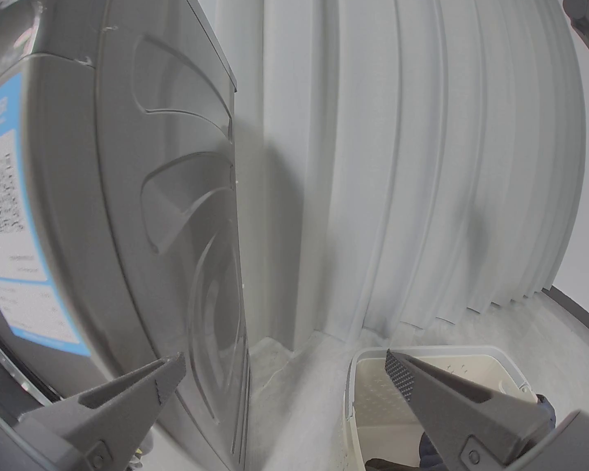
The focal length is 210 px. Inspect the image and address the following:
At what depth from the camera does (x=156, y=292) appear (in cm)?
10.9

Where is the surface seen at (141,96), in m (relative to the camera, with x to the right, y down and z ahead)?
(-0.078, -0.075, 0.084)

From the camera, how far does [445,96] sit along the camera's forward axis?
495 millimetres

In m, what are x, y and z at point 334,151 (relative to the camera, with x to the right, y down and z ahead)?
(0.117, -0.247, 0.602)

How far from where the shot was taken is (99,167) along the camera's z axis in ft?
0.20

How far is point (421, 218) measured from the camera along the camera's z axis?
2.049 feet

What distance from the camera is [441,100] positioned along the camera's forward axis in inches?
19.61

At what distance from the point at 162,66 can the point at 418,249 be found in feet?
2.47

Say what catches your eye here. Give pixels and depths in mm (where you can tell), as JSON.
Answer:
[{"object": "blue label", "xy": [2, 207]}, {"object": "washer", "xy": [158, 182], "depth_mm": 114}]

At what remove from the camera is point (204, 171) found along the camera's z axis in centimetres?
20.6

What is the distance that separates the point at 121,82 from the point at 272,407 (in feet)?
2.43

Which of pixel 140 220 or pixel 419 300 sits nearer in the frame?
pixel 140 220

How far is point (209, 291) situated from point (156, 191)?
138mm

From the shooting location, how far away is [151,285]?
10.4 cm

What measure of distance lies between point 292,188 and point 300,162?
0.07 meters

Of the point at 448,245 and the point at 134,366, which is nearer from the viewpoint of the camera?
the point at 134,366

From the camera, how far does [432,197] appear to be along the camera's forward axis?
1.934 ft

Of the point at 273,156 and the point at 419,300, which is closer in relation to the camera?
the point at 273,156
